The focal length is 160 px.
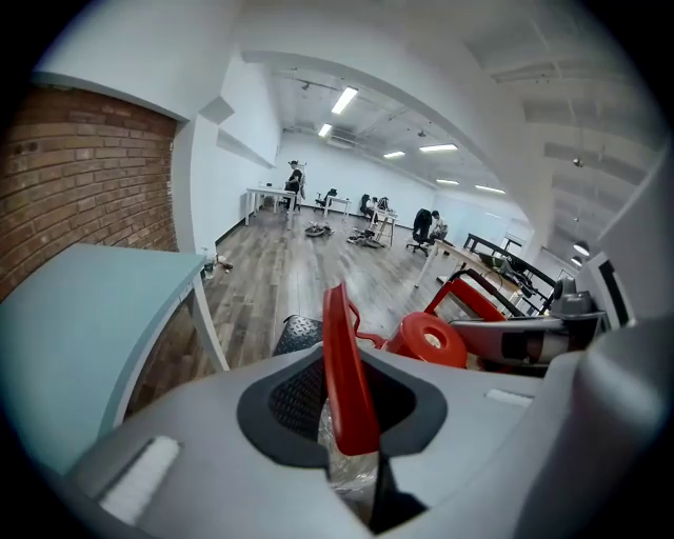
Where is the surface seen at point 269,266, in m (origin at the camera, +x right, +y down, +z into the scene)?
(-0.804, -0.034, 1.794)

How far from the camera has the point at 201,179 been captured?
1.014m

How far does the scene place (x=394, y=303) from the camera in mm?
1735

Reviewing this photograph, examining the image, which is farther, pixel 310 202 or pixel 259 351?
pixel 310 202

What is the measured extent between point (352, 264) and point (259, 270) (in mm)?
1315

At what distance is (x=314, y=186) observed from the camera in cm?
582.6

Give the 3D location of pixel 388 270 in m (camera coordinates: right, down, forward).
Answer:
(0.843, 0.006, 2.535)

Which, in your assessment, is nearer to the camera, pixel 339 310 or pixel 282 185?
pixel 339 310

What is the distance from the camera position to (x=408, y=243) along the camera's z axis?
442.4 cm

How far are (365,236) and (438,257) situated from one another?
2514mm

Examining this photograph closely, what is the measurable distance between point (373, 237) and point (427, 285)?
2.208 m

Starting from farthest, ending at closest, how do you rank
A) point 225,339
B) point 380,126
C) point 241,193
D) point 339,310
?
point 380,126 > point 241,193 > point 225,339 > point 339,310

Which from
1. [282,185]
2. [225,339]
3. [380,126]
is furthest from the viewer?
[282,185]

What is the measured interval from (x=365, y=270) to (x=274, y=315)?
152.2 centimetres

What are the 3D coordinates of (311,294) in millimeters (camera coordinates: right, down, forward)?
(-254, 244, 1546)

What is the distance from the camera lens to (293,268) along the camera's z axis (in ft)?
6.199

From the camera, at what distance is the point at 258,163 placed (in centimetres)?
327.4

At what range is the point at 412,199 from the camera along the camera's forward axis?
241.02 inches

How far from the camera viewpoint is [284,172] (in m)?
5.389

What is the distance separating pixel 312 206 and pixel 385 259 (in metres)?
4.429

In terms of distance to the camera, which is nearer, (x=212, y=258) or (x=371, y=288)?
(x=212, y=258)

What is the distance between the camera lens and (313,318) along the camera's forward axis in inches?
50.28

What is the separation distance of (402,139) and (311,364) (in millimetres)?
6594
